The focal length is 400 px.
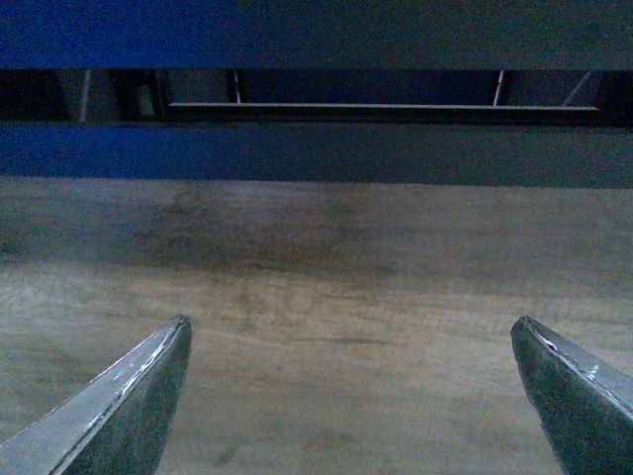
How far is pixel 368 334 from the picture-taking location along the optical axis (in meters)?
0.289

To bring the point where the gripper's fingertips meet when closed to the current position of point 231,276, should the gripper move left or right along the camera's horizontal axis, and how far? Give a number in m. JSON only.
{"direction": "left", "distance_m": 0.074}

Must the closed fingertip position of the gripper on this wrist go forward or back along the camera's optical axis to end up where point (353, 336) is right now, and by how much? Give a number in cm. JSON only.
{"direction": "forward", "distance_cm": 18.9}

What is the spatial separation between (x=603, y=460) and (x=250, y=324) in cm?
24.4

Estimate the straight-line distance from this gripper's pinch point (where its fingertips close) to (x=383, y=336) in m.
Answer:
0.198

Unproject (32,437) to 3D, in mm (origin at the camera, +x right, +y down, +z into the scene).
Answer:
(-44, 31, 61)

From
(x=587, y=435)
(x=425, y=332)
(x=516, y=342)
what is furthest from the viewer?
(x=425, y=332)

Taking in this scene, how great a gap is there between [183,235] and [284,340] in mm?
123

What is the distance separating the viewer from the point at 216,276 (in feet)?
1.009

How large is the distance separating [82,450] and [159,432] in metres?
0.025

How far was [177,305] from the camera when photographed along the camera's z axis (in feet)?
0.983

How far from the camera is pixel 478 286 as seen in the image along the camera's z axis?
29.5 centimetres

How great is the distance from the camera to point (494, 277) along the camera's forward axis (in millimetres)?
297

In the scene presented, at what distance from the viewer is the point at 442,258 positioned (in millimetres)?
307

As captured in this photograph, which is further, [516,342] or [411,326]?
[411,326]

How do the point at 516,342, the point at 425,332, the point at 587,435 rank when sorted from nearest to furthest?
the point at 587,435 → the point at 516,342 → the point at 425,332

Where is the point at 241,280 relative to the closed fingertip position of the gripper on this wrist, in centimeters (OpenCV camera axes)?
(-6.6, 0.7, 20.5)

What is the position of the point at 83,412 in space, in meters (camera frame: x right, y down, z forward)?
(-0.039, 0.029, 0.066)

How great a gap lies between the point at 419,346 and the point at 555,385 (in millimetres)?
206

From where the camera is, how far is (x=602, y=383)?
7.3 centimetres

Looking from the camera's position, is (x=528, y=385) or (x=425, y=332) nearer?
(x=528, y=385)

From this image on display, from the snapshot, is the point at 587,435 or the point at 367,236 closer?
the point at 587,435

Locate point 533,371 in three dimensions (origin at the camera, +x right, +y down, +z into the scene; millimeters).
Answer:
(51, 30, 91)

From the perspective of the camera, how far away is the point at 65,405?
6.8cm

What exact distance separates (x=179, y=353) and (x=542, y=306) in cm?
27.4

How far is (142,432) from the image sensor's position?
7.8cm
